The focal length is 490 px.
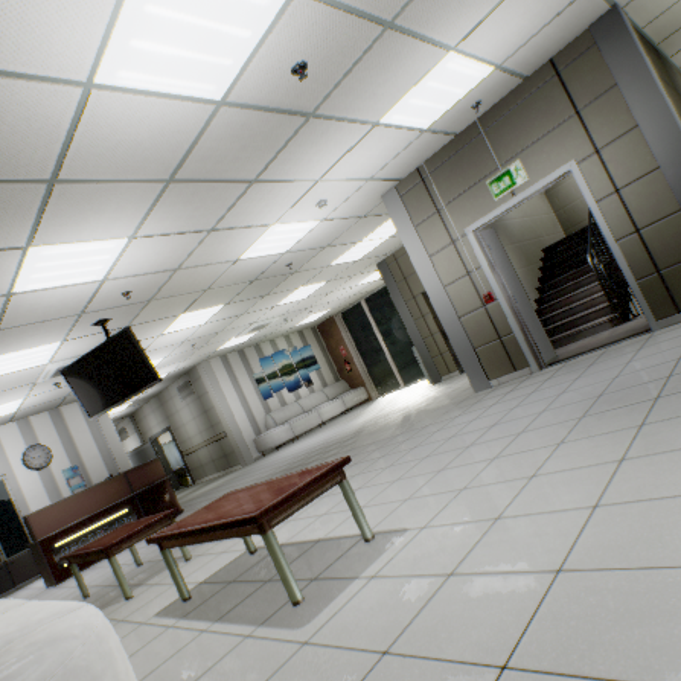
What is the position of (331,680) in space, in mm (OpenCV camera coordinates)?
(-34, 1246, 1727)

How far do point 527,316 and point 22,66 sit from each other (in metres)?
6.15

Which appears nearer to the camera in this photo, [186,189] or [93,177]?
[93,177]

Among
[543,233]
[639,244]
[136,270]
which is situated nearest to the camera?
[639,244]

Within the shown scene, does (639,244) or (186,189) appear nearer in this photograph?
(186,189)

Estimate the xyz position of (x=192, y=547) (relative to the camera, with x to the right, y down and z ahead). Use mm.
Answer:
(-1684, 2366, 5417)

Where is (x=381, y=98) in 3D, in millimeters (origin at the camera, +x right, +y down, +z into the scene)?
(392, -2318, 4813)

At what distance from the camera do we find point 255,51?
136 inches

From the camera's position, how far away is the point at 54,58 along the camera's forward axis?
2779 millimetres

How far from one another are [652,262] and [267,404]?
38.2ft

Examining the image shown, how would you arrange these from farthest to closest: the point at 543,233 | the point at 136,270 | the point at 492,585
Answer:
the point at 543,233
the point at 136,270
the point at 492,585

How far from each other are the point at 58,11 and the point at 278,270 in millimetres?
6259

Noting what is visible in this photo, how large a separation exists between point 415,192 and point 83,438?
9480 millimetres

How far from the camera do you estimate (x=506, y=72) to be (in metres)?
5.54

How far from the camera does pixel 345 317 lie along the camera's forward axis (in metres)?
17.1

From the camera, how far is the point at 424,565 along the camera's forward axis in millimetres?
2314

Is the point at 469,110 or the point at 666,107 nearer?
the point at 666,107

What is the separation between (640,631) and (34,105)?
12.7ft

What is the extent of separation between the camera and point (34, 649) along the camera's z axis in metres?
1.41

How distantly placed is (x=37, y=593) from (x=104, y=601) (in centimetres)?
399

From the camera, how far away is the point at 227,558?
4200mm

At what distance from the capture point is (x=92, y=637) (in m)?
1.51

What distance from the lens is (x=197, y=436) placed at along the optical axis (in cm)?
1542
